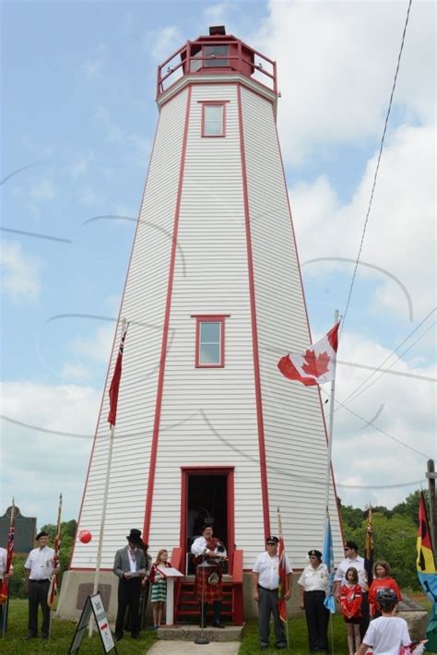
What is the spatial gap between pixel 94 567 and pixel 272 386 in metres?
5.77

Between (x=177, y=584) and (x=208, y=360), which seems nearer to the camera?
(x=177, y=584)

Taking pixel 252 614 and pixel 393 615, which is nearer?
pixel 393 615

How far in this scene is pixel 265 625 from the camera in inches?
430

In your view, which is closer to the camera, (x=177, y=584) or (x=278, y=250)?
(x=177, y=584)

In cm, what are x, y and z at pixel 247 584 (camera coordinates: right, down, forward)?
(60, 530, 1405)

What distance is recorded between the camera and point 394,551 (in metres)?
39.6

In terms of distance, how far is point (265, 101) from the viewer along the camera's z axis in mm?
21344

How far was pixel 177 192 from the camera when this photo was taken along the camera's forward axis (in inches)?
729

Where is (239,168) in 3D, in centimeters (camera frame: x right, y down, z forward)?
(57, -439, 1878)

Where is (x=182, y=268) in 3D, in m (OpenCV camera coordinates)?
(-0.93, -1.49, 17.31)

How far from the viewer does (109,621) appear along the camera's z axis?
46.7ft

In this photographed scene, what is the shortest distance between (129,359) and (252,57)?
11377mm

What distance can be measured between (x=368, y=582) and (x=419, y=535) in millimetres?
1042

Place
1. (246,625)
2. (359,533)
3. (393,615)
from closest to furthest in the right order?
(393,615) → (246,625) → (359,533)

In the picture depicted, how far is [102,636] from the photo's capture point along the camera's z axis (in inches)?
372

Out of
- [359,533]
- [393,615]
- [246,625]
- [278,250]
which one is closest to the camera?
[393,615]

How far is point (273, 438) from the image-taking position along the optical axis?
1559 centimetres

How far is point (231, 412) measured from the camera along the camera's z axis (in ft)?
51.1

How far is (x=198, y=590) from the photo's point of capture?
40.5ft

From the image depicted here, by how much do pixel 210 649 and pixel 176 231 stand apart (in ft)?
34.1

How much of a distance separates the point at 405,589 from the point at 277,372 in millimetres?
18212

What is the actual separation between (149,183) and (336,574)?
13.3m
